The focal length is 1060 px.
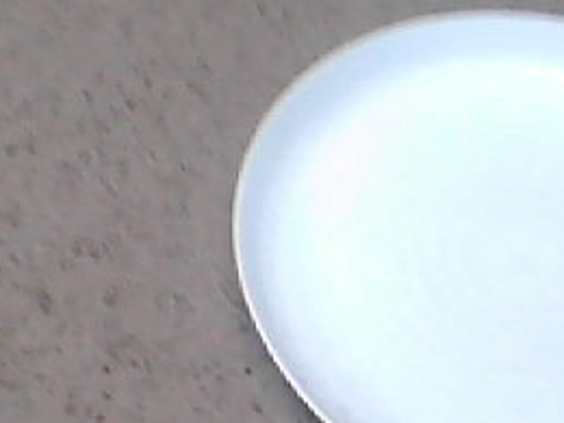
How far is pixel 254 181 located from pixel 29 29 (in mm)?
118

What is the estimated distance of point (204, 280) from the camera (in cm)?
33.3

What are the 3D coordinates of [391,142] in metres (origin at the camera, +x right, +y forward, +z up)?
(0.038, 0.367, 0.024)

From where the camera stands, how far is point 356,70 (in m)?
0.367

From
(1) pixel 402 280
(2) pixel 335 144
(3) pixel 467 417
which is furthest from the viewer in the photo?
(2) pixel 335 144

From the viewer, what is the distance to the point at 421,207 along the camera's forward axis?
352mm

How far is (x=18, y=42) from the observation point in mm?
388

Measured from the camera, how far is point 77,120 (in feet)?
1.208

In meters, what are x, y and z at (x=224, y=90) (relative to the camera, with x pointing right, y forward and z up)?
(-0.021, 0.380, 0.044)

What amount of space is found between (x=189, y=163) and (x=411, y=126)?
78 mm

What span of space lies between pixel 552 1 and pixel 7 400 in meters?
0.250

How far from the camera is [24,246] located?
33.8 centimetres

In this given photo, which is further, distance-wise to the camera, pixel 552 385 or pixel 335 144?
pixel 335 144

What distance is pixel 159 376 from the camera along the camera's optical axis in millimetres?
314

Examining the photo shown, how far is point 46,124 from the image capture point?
36.6 centimetres

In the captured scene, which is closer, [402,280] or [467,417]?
[467,417]

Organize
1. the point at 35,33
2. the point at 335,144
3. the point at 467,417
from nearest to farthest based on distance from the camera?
the point at 467,417 → the point at 335,144 → the point at 35,33

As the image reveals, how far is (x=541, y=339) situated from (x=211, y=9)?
0.173m

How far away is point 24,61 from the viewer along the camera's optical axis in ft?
1.255

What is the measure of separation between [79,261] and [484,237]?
0.129 meters

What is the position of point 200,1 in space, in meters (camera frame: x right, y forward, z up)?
(-0.031, 0.404, 0.081)

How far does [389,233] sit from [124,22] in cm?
13.2

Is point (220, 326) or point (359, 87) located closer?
point (220, 326)
